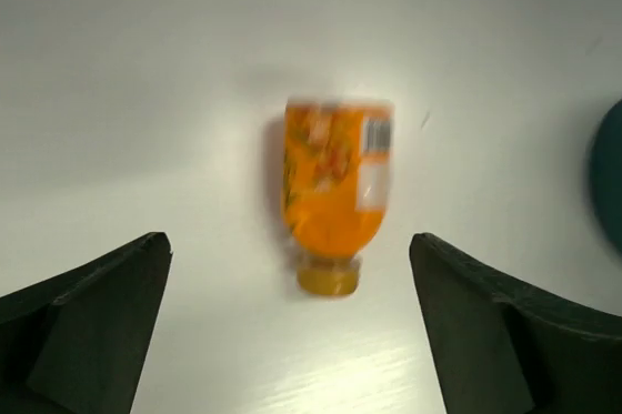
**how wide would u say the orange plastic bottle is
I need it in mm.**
58 mm.

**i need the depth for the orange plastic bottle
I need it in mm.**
223 mm.

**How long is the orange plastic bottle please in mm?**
112 mm.

